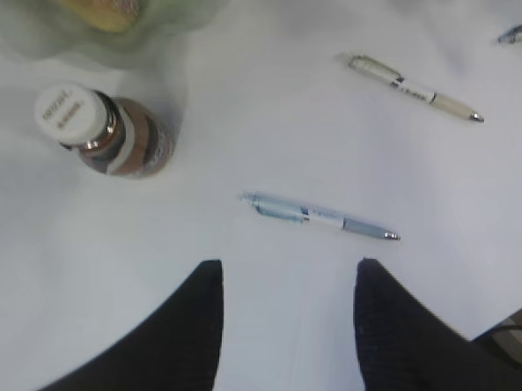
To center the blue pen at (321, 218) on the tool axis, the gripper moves 0.032 m to the right and 0.102 m down.
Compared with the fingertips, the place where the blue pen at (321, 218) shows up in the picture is higher.
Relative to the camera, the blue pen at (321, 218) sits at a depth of 0.390 m.
